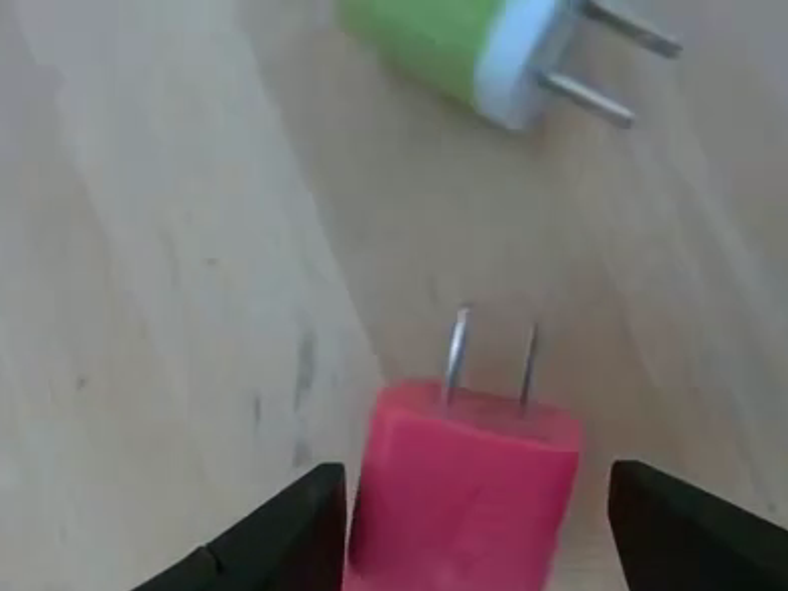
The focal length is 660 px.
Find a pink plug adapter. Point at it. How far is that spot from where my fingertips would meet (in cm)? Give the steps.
Where the fingertips would meet: at (475, 484), depth ~ 11.0 cm
Pink plug adapter: at (464, 529), depth ~ 9.0 cm
Ahead = object depth - fingertip depth = 9.0 - 11.0 = -2.0 cm
Right of the fingertips ~ -0.3 cm
Down from the fingertips ~ 0.3 cm
Total distance = sqrt(ahead**2 + right**2 + down**2) = sqrt((-2.0)**2 + (-0.3)**2 + 0.3**2) = 2.0 cm
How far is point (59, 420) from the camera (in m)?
0.154
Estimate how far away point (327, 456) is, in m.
0.140
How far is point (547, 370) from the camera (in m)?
0.128
